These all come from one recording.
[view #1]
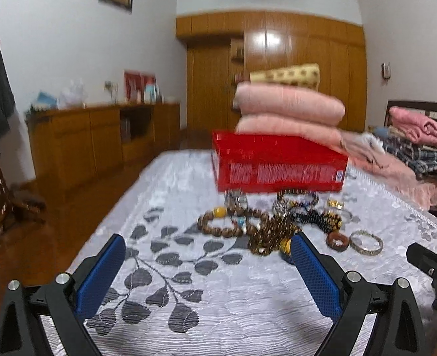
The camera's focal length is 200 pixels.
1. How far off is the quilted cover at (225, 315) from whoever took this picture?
12 centimetres from the camera.
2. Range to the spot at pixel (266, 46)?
It's 289 centimetres away.
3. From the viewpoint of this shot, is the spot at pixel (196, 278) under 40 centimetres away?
Yes
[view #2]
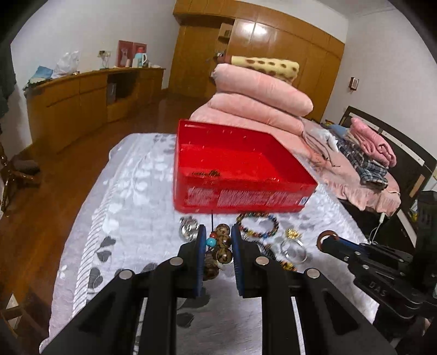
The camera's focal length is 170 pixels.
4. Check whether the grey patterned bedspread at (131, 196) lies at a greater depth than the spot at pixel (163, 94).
No
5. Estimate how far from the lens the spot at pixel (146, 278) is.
The depth is 6 centimetres.
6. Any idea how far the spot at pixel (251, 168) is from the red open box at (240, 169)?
~3 centimetres
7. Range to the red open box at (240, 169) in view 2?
Roughly 38 centimetres.
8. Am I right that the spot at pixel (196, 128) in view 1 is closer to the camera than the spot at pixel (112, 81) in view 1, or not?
No
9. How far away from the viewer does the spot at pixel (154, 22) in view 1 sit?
About 245 centimetres from the camera.
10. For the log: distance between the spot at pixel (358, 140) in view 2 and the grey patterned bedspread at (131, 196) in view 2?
About 140 centimetres.
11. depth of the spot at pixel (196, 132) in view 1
Its depth is about 402 centimetres.
